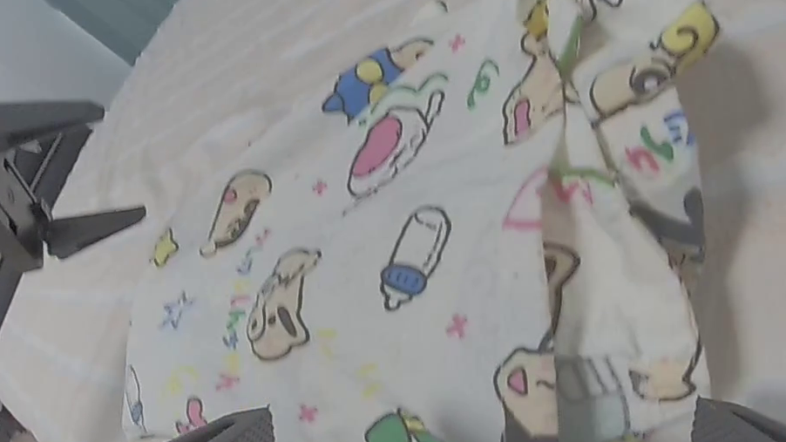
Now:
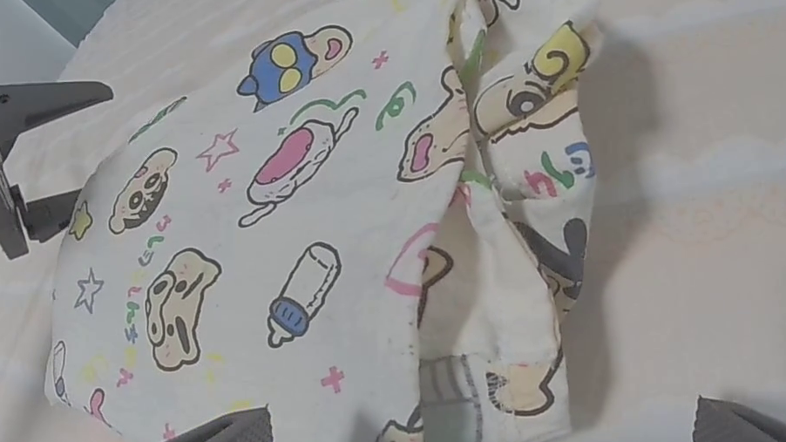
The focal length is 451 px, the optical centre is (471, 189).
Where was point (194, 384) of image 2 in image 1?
[317, 381]
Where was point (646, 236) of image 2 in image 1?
[737, 228]
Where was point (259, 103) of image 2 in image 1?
[348, 117]
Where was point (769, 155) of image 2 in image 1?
out of view
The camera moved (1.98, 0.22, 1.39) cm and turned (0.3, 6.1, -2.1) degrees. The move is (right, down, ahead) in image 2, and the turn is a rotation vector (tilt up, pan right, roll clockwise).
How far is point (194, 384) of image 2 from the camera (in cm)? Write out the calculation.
Same point in image 1: (317, 381)
Lens distortion: too large to triangulate
Estimated depth ≈ 13.5 cm
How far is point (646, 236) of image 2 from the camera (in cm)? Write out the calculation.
Same point in image 1: (737, 228)
Lens distortion: too large to triangulate
Estimated depth ≈ 13.3 cm
